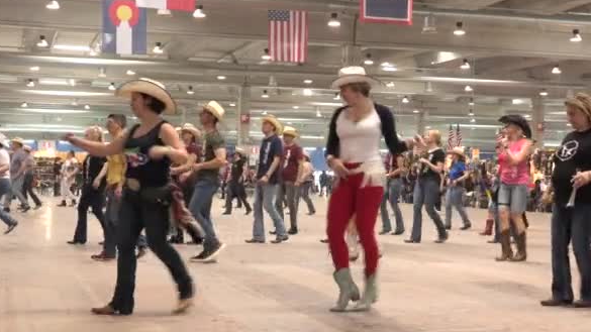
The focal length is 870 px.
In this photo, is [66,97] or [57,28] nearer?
[57,28]

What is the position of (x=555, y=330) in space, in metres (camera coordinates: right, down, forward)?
(1.61, 1.02, 5.41)

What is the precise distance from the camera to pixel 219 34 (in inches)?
818

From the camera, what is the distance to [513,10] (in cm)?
1872

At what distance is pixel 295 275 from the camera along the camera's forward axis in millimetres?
8118

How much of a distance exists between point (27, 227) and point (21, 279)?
750 centimetres

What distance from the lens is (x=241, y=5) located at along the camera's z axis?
17613 millimetres

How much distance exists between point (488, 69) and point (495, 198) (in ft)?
64.0

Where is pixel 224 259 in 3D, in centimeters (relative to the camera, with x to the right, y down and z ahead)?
(-77, 102, 950)

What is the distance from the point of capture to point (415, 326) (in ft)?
17.9

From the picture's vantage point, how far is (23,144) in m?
18.9

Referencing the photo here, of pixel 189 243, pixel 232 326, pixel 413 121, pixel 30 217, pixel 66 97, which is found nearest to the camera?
pixel 232 326

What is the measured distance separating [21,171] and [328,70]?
12.0 metres

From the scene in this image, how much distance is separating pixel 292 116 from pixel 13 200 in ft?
81.8

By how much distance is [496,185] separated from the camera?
11643 millimetres

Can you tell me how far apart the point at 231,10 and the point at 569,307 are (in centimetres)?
1491

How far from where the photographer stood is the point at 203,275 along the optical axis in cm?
796

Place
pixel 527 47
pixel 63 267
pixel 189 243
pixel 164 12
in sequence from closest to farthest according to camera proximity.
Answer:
pixel 63 267, pixel 189 243, pixel 164 12, pixel 527 47

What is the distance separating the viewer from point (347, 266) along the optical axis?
6.01 metres

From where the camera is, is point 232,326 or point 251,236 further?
point 251,236

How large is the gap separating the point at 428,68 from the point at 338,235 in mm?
24696

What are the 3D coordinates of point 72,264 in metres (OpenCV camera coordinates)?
(-2.27, 1.01, 8.90)

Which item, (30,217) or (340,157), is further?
(30,217)
